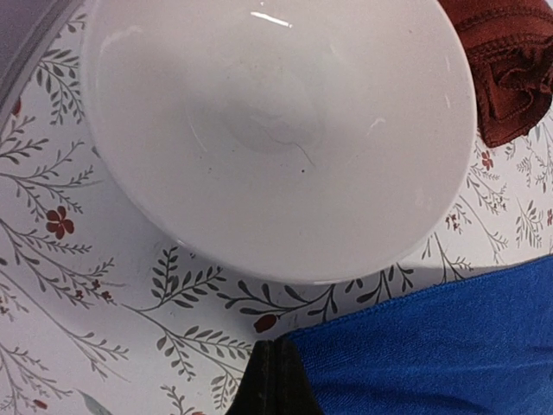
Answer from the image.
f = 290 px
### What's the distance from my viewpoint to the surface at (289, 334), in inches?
5.0 in

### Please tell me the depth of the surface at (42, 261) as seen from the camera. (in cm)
10.1 cm

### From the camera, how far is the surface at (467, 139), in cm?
7.7 cm

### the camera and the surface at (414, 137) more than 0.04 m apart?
yes

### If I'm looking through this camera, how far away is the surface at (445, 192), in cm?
7.4 cm

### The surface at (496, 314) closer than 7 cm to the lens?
no

